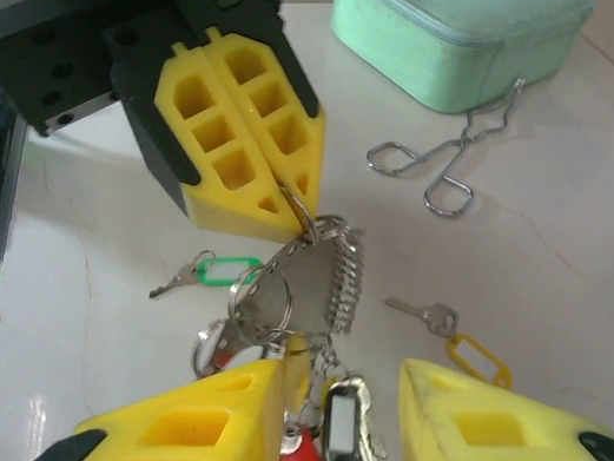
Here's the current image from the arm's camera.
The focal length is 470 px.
1. Once the photo is flipped top to bottom, which side of the frame holds the key at (441, 320), left or right?
right
2. Viewing the camera frame through a mirror by mistake, on which side of the gripper would the key at (441, 320) seem to be, right or left?
left
